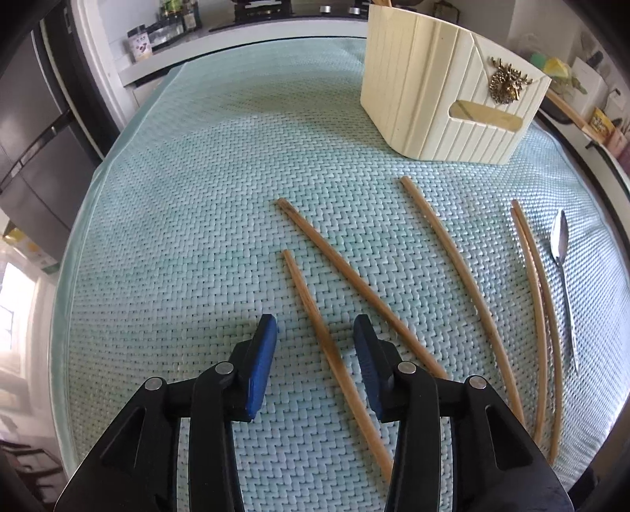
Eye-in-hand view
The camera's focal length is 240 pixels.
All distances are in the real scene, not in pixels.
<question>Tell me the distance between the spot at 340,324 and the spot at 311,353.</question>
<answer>About 2.2 cm.</answer>
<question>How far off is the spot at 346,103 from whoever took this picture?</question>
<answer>About 23.5 cm.</answer>
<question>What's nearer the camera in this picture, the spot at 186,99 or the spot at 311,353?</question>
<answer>The spot at 311,353.</answer>
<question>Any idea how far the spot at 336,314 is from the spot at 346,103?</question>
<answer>About 23.6 cm.</answer>
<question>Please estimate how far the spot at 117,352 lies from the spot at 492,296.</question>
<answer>About 25.5 cm.</answer>
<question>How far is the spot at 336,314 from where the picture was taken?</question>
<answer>About 12.9 cm.</answer>
